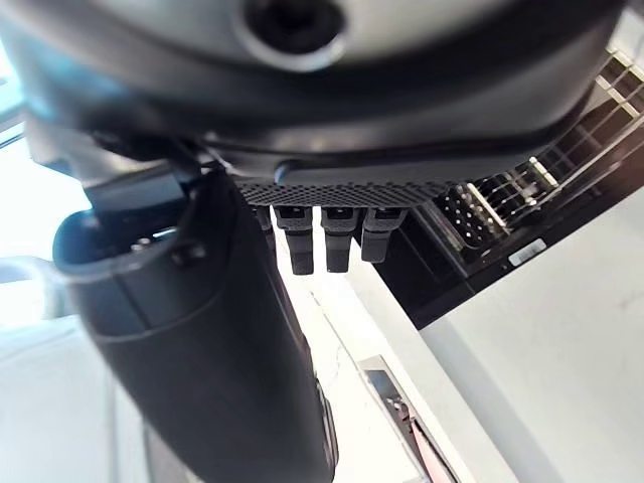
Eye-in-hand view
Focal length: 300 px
Between the spot at pixel column 205, row 443 and the spot at pixel column 588, row 325, which is at greater depth?
The spot at pixel column 588, row 325.
how far away is the spot at pixel column 210, row 356 from the spot at pixel column 566, row 315
Round it.
45 centimeters.
What depth would a depth sensor at the camera report for the spot at pixel column 210, row 356? Round it.
6 centimeters.
